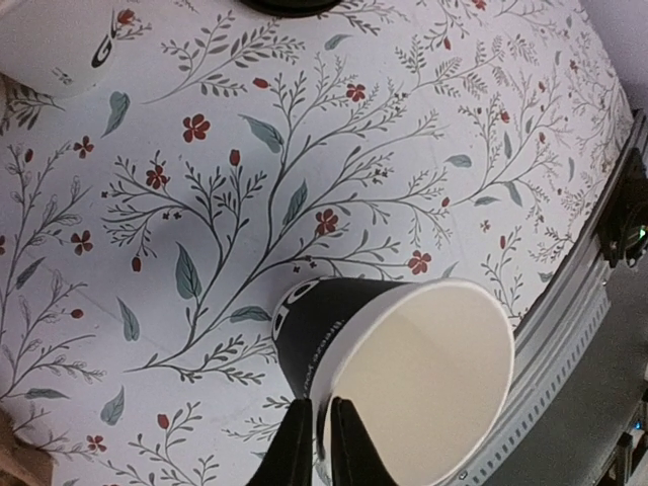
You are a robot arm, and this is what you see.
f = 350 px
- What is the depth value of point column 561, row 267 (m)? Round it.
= 0.29
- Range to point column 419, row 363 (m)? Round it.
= 0.16
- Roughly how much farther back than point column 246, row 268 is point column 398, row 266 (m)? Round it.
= 0.03
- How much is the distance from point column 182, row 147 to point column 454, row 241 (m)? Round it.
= 0.19
